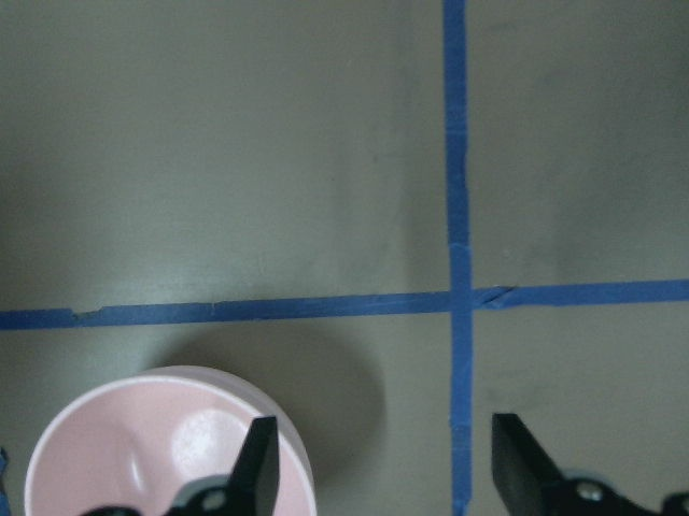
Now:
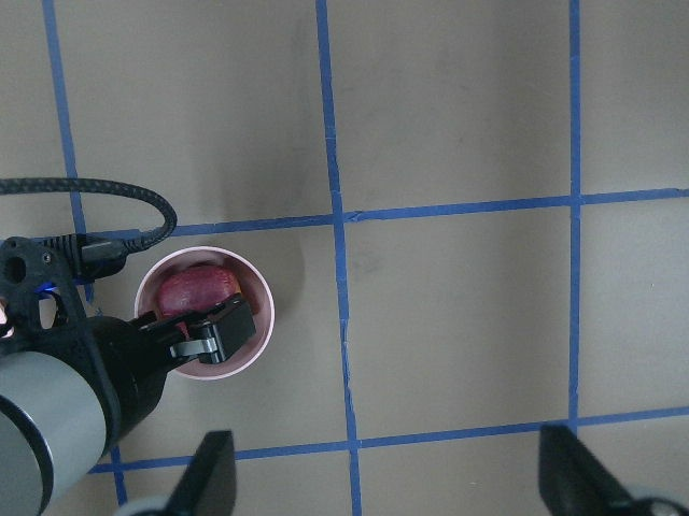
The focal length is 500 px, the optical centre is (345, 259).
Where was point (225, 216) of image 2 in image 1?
[233, 288]
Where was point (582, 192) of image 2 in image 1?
out of view
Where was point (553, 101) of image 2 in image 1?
out of view
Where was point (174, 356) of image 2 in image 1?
moved
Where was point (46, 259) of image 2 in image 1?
moved
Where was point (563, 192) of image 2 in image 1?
out of view
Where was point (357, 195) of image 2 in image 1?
[506, 253]
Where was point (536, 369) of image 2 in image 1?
out of view
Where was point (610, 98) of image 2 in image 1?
out of view
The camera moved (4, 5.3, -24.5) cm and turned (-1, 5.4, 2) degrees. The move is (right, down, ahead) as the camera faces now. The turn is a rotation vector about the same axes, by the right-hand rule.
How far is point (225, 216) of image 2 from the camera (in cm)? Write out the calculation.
Match in image 1: (233, 288)
Lens distortion: small
Without the rotation = (233, 288) rotated by (1, -5.4, -2) degrees = (183, 285)
Parallax in y = 285 - 216 = 69 px
Pixels from centre = 285 - 259 = 26 px
Depth = (focal length × move down - pixels from centre × move ahead) / parallax = (500 × 5.3 - 26 × (-24.5)) / 69 = (2650 - (-637)) / 69 = 3287 / 69 = 47.6 cm
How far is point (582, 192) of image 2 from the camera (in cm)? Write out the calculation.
Match in image 1: out of view, so can't triangulate
Depth ≈ 49.0 cm
